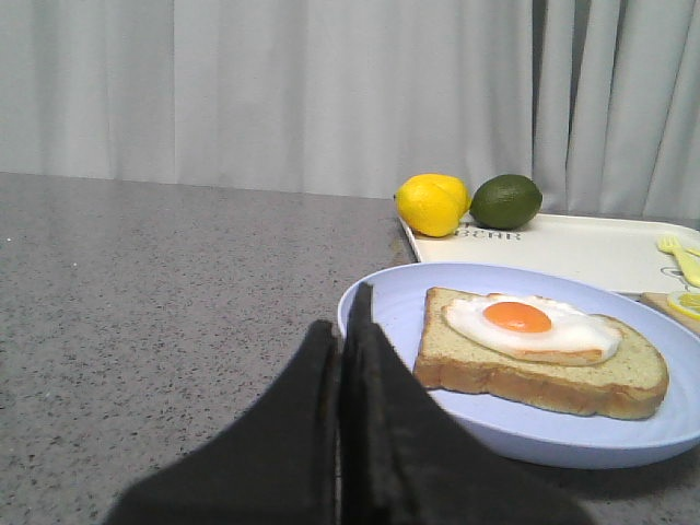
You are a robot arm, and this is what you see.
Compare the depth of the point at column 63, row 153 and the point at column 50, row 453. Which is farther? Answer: point at column 63, row 153
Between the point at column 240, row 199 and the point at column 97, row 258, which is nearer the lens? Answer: point at column 97, row 258
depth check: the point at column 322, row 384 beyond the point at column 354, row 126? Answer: No
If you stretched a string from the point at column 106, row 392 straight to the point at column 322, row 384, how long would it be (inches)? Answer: 9.4
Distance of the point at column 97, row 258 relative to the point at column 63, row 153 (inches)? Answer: 14.4
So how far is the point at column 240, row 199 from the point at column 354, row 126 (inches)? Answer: 7.6
